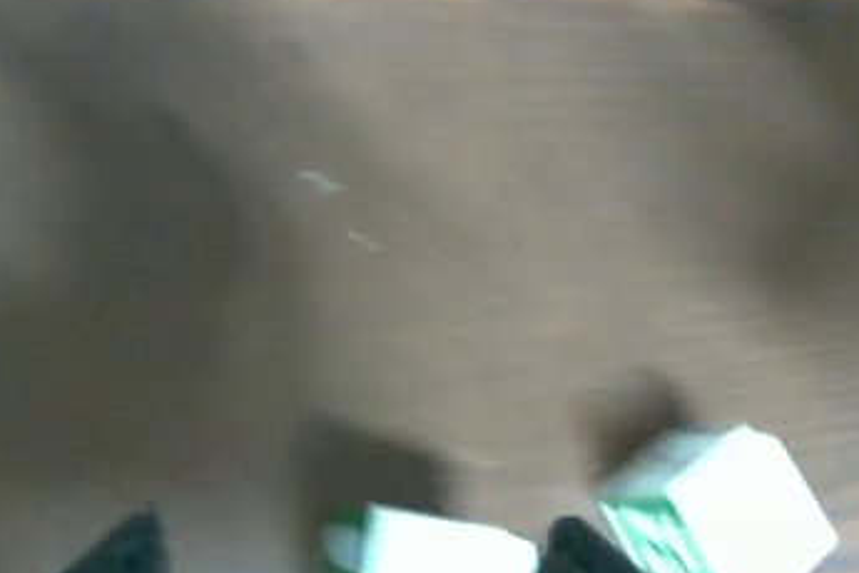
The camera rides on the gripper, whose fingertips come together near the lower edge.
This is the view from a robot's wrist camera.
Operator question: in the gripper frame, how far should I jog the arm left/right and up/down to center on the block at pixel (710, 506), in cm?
right 8 and down 5
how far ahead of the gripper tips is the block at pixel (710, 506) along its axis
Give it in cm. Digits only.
7
